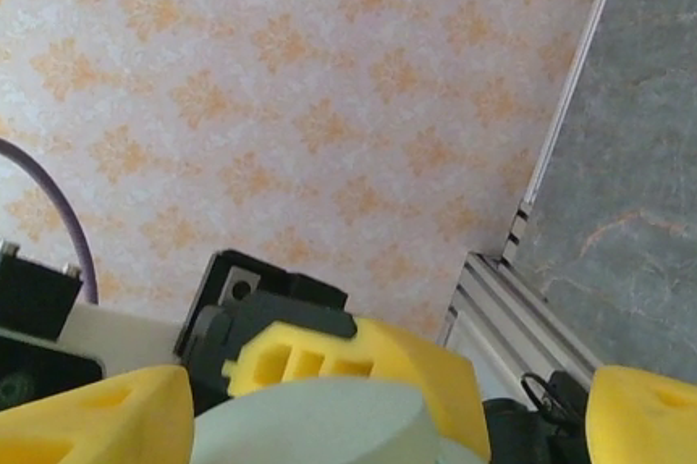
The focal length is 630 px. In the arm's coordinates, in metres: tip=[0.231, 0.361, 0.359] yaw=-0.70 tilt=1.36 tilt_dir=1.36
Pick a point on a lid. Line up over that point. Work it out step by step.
Lid: pixel (311, 438)
Spot straight below the gripper: (392, 395)
Error right in the image: about -0.002 m
Error up in the image: about -0.007 m
Image right, in the arm's axes = (cos(yaw), sin(yaw)) = (cos(-0.70), sin(-0.70)) = (0.765, -0.644)
Image up, in the arm's axes = (-sin(yaw), cos(yaw)) = (0.644, 0.765)
Move = error right * image right + error up * image up = -0.002 * (0.765, -0.644) + (-0.007) * (0.644, 0.765) = (-0.006, -0.004) m
Goal = tip + move = (0.231, 0.361) + (-0.006, -0.004) = (0.225, 0.357) m
Length of the move = sqrt((-0.006)^2 + (-0.004)^2) = 0.007 m
Lined up before moving (within 0.02 m)? 0.007 < 0.02, so yes
